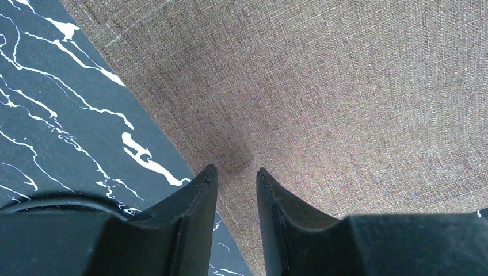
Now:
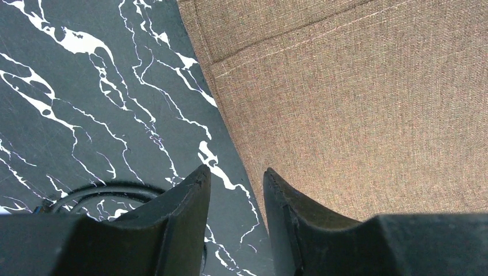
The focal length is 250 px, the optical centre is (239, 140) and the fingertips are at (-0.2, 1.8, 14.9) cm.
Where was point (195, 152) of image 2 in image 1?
[120, 147]
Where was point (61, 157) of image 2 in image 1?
out of view
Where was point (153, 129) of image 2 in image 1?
[58, 126]
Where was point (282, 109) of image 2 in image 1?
[209, 77]
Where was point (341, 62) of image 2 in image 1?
out of view
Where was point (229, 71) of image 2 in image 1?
[121, 34]
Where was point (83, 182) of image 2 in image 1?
[3, 200]
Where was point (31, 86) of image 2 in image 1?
out of view
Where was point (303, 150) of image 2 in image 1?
[252, 128]
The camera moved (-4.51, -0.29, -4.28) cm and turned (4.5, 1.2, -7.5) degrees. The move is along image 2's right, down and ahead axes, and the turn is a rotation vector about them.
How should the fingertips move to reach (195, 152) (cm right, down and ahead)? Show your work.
Match in image 1: (120, 147)
Lens distortion: small
Corrected for the turn = (120, 147) rotated by (-4.5, -1.2, 7.5) degrees = (112, 151)
Disparity in x = 112 - 195 = -83 px
Pixels from centre = 112 - 239 = -127 px
Depth = (focal length * move right - pixels from centre * move ahead) / disparity = (250 * (-4.51) - (-127) * (-4.28)) / (-83) = (-1127.5 - 543.56) / (-83) = -1671.06 / (-83) = 20.1 cm
Right of the camera = (x - centre x) * depth / focal length = (195 - 239) * 20.1 / 250 = -3.5 cm
Down from the camera = (y - centre y) * depth / focal length = (152 - 140) * 20.1 / 250 = 1.0 cm
From the fingertips = (right, down, depth) - fingertips = (-3.5, 1.0, 20.1) - (-0.2, 1.8, 14.9) = (-3.3, -0.8, 5.2) cm
Between the fingers? no
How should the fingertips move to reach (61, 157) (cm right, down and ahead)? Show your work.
Match in image 1: out of view, so can't triangulate
Depth by eye ≈ 20.4 cm
Right of the camera ≈ -14.8 cm
Down from the camera ≈ 1.4 cm
From the fingertips = (right, down, depth) - fingertips = (-14.8, 1.4, 20.4) - (-0.2, 1.8, 14.9) = (-14.6, -0.4, 5.5) cm
Between the fingers? no
